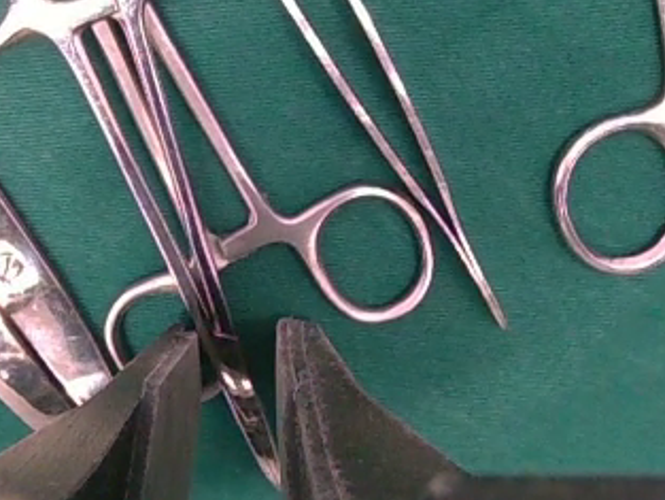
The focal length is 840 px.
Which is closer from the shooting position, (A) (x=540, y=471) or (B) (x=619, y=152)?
(B) (x=619, y=152)

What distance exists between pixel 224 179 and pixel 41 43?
0.036 m

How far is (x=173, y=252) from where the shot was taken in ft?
0.459

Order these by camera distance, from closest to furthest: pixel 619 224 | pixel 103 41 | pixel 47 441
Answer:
pixel 47 441
pixel 103 41
pixel 619 224

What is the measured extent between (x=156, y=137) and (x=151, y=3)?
21mm

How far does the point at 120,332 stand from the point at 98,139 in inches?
1.39

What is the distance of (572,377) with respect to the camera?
0.159 metres

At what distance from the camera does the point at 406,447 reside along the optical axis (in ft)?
0.291

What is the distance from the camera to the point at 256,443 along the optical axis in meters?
0.156

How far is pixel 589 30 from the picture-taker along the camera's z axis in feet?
0.439

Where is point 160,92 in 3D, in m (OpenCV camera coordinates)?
(-0.027, -0.025, 0.129)

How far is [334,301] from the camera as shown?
0.479 feet

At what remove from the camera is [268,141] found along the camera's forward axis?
13.5 cm

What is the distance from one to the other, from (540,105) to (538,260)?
0.028 metres

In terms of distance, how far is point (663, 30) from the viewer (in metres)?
0.135

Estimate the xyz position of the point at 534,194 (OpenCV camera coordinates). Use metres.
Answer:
(0.034, -0.009, 0.144)

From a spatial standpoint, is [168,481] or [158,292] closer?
[168,481]

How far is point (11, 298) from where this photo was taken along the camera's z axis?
140mm

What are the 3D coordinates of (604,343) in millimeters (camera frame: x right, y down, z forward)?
(50, 17, 157)

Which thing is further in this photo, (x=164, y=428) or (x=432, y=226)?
(x=432, y=226)

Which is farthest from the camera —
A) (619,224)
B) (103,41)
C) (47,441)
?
(619,224)
